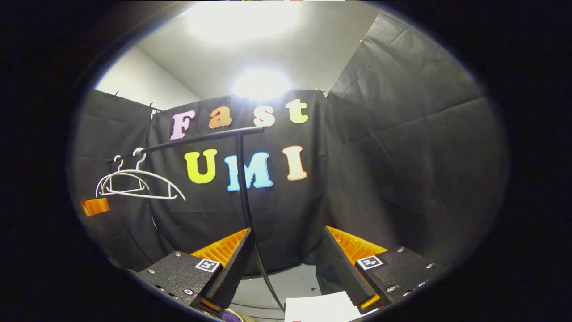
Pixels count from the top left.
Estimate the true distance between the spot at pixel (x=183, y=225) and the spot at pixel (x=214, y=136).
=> approx. 112cm
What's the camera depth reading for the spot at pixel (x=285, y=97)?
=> approx. 127cm
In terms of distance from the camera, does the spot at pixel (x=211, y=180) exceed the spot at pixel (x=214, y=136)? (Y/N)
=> Y
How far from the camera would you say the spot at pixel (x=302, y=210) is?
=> approx. 108cm
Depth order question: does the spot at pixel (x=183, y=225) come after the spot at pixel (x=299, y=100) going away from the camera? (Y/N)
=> N
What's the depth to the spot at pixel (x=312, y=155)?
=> approx. 116cm
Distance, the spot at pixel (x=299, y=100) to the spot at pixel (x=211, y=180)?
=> approx. 115cm
